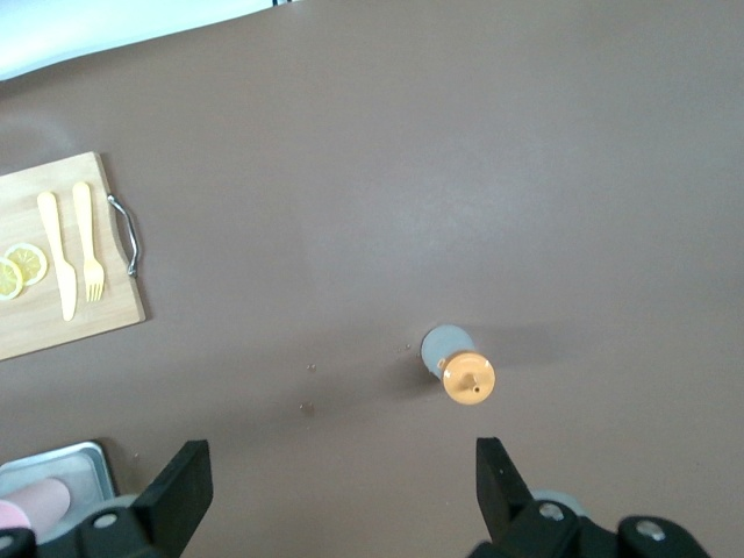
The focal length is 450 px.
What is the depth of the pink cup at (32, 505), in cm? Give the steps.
Real span ≈ 5.8 cm
Opposite edges: (25, 487), (44, 532)
Span in pixels = √((44 − 25)² + (532 − 487)²) = 49 px
Distance from the camera = focal length × real span ÷ span in pixels = 450 × 5.8 ÷ 49 = 53.3 cm
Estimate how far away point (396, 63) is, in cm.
59.9
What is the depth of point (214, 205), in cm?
61.2
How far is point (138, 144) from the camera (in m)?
0.611
